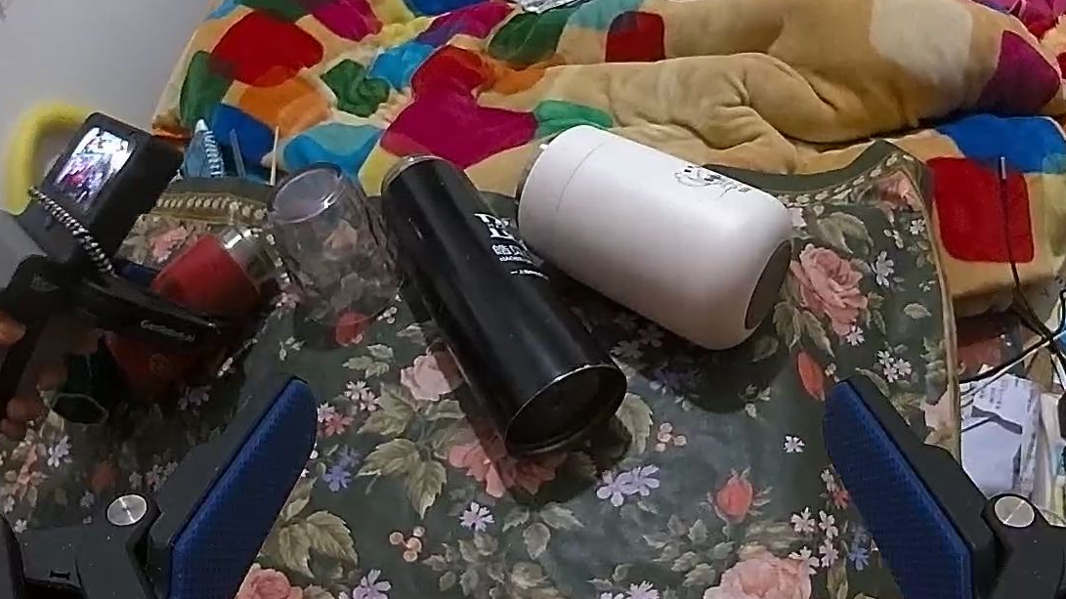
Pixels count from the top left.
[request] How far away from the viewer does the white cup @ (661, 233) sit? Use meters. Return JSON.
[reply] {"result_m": 0.281}
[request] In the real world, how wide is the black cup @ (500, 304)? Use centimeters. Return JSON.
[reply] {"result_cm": 6.1}
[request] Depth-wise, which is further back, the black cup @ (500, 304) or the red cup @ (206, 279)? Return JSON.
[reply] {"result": "red cup"}
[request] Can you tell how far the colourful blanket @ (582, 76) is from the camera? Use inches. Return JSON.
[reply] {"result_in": 28.6}
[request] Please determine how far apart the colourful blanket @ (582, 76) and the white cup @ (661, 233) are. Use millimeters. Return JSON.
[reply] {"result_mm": 480}
